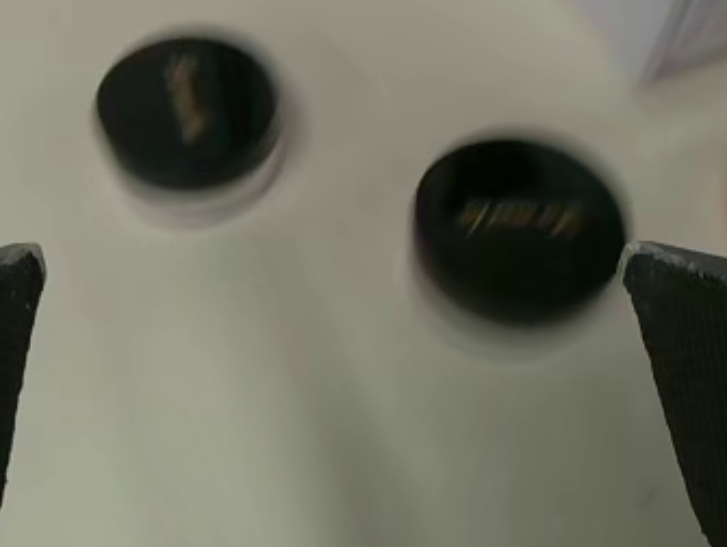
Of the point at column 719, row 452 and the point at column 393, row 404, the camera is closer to the point at column 719, row 452.
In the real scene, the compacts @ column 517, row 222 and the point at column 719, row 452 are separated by 130 millimeters, point to point.
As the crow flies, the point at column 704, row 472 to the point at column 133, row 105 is 185 millimeters.
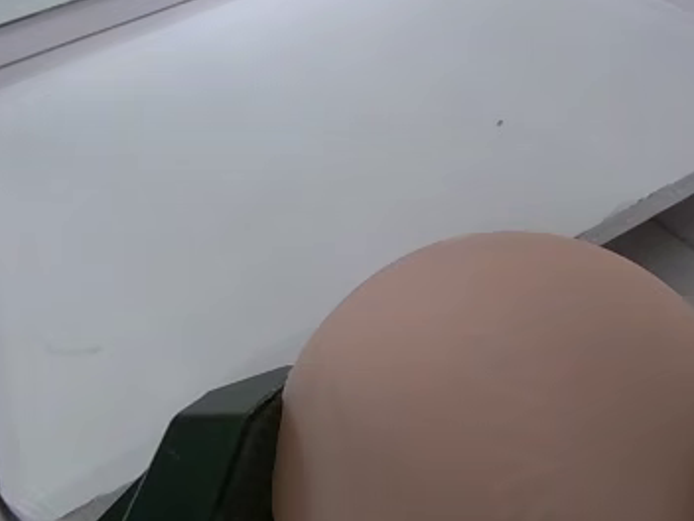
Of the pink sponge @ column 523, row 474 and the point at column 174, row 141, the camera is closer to the pink sponge @ column 523, row 474.
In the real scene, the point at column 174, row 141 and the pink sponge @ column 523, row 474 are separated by 125 millimeters, point to point.
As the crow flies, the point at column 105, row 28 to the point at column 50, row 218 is 75 millimeters.
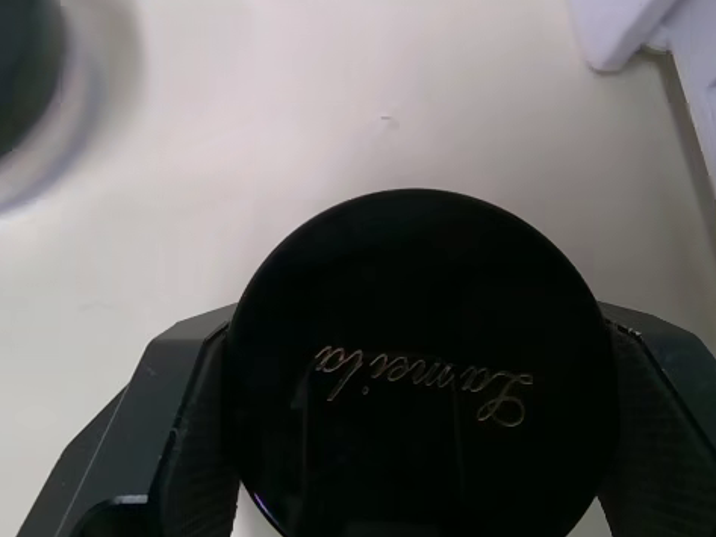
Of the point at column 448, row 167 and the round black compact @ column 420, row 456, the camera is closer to the round black compact @ column 420, row 456.
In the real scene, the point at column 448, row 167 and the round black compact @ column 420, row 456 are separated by 70 millimeters, point to point.
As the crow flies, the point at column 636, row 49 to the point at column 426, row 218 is 74 millimeters.
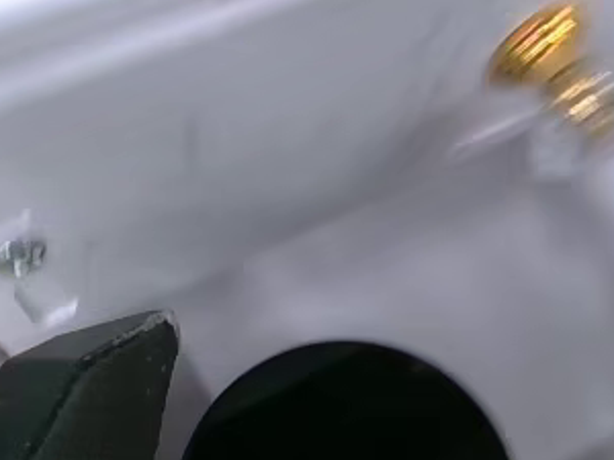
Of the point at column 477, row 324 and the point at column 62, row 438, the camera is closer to the point at column 62, row 438.
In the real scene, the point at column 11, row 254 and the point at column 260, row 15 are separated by 38 millimeters, point to point.
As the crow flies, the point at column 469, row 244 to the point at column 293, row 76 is 109 millimeters.
